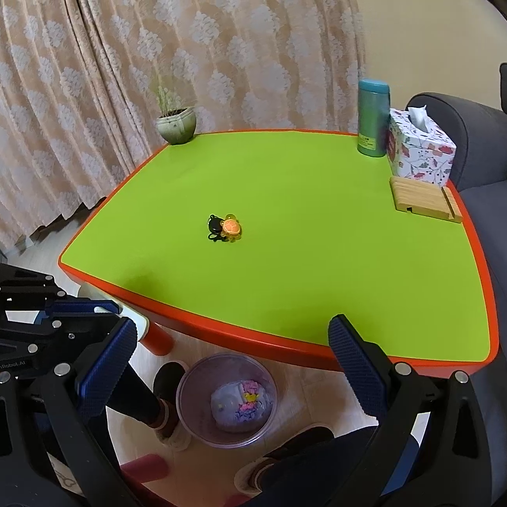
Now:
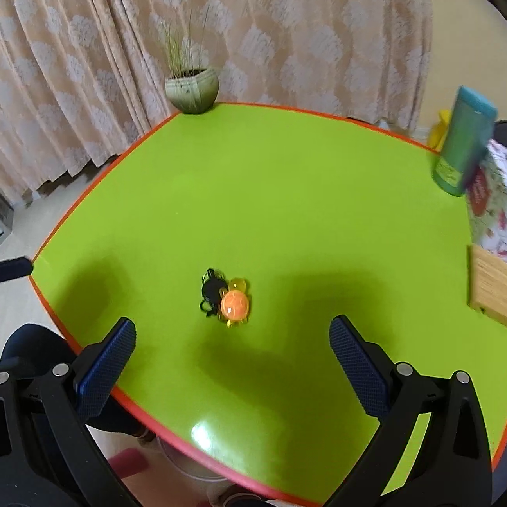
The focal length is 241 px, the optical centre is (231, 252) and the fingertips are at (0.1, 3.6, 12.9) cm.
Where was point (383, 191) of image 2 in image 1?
[320, 164]
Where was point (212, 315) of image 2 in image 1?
[217, 240]
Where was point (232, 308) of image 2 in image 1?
[230, 226]
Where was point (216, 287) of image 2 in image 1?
[217, 222]
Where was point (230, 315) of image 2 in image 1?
[229, 230]
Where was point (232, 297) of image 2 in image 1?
[229, 221]
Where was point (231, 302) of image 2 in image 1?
[228, 224]
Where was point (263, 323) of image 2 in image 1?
[251, 236]
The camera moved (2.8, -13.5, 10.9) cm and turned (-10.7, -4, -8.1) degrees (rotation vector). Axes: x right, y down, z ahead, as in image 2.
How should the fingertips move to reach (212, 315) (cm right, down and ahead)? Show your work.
Match in image 1: (217, 240)
Lens distortion: small
Corrected for the turn = (217, 240) rotated by (10.7, 4, 8.1) degrees = (239, 193)
Shift in y = 193 - 315 = -122 px
Pixels from centre = 193 - 252 = -59 px
Depth = (focal length × move down - pixels from centre × move ahead) / shift = (241 × (-13.5) - (-59) × 10.9) / (-122) = (-3253.5 - (-643.1)) / (-122) = -2610.4 / (-122) = 21.4 cm
Right of the camera = (x - centre x) × depth / focal length = (212 - 231) × 21.4 / 241 = -1.7 cm
Down from the camera = (y - centre y) × depth / focal length = (315 - 252) × 21.4 / 241 = 5.6 cm
From the fingertips = (right, down, depth) - fingertips = (-1.7, 5.6, 21.4) - (0.1, 3.6, 12.9) = (-1.8, 2.0, 8.5) cm
Between the fingers? no
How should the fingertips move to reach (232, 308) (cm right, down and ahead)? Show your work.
Match in image 1: (230, 226)
Lens distortion: small
Corrected for the turn = (230, 226) rotated by (10.7, 4, 8.1) degrees = (254, 180)
Shift in y = 180 - 308 = -128 px
Pixels from centre = 180 - 252 = -72 px
Depth = (focal length × move down - pixels from centre × move ahead) / shift = (241 × (-13.5) - (-72) × 10.9) / (-128) = (-3253.5 - (-784.8)) / (-128) = -2468.7 / (-128) = 19.3 cm
Right of the camera = (x - centre x) × depth / focal length = (232 - 231) × 19.3 / 241 = 0.1 cm
Down from the camera = (y - centre y) × depth / focal length = (308 - 252) × 19.3 / 241 = 4.5 cm
From the fingertips = (right, down, depth) - fingertips = (0.1, 4.5, 19.3) - (0.1, 3.6, 12.9) = (0.0, 0.9, 6.4) cm
Between the fingers? no
